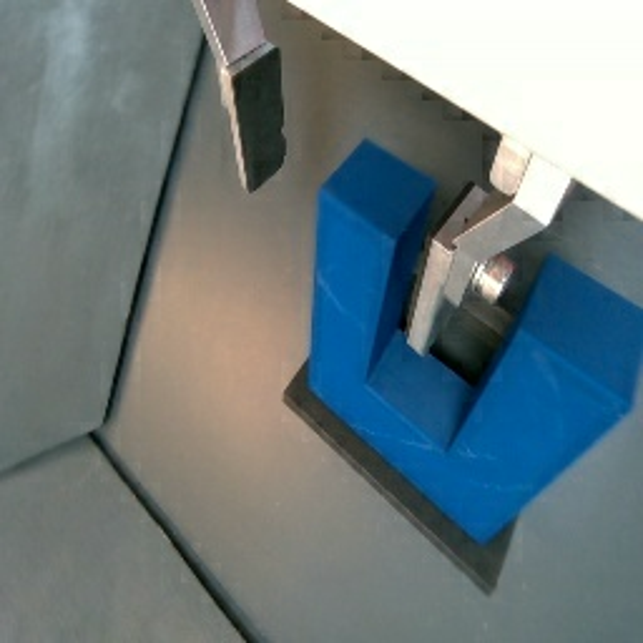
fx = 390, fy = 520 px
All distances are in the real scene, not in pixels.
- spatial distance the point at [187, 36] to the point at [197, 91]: 1.0in
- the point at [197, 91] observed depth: 10.5in
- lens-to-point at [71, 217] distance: 10.6in
